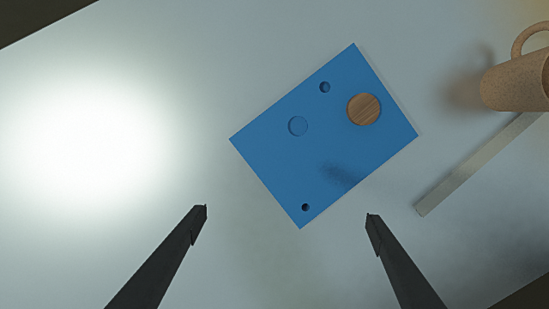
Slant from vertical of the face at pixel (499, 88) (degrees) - 4°
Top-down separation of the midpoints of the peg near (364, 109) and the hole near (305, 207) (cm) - 13.0 centimetres
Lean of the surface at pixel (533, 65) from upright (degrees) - 2°
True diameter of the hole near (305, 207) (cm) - 1.0 centimetres
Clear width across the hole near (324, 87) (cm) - 1.3 centimetres
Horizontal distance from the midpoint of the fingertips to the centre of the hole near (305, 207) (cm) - 6.0 centimetres
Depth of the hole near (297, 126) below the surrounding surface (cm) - 0.5 centimetres
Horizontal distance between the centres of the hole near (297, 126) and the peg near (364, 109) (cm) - 7.6 centimetres
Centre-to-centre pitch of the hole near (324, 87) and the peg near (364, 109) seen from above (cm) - 5.0 centimetres
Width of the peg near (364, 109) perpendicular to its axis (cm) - 3.7 centimetres
